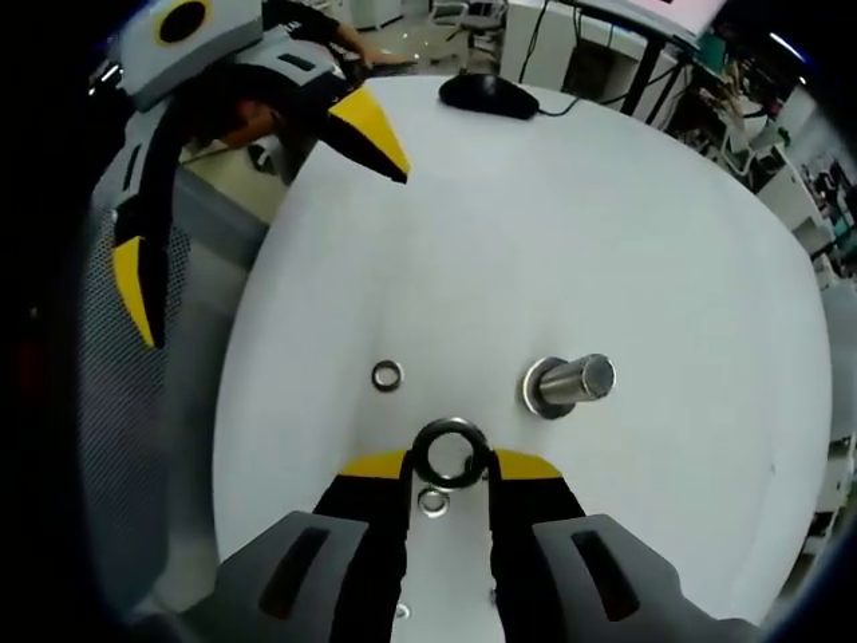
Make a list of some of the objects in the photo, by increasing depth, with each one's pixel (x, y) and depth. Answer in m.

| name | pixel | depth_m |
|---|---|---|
| metal cylinder | [592, 377] | 0.097 |
| small metal ring | [533, 401] | 0.145 |
| small metal ring | [429, 493] | 0.147 |
| black computer mouse | [481, 93] | 0.222 |

